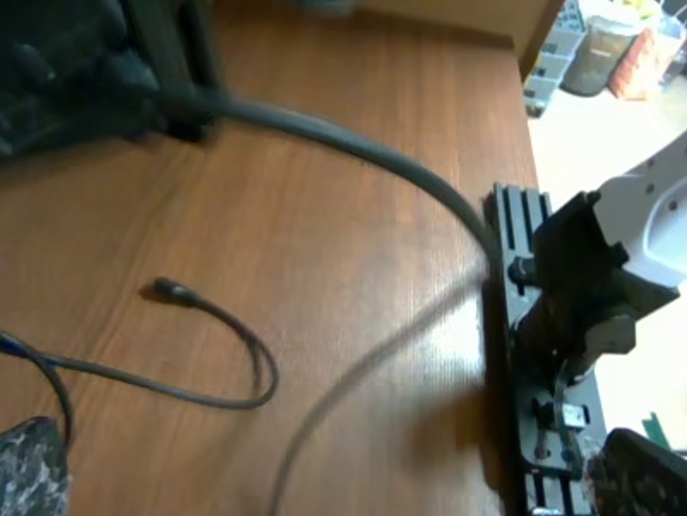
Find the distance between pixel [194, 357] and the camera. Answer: Approx. 44.3 cm
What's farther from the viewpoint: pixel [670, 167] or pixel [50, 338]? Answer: Pixel [50, 338]
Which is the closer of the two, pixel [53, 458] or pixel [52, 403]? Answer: Pixel [53, 458]
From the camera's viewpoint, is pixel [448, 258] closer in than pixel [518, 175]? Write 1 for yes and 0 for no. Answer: 1
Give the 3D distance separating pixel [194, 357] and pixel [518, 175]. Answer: Approx. 41.0 cm
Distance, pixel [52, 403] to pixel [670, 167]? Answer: Approx. 43.9 cm
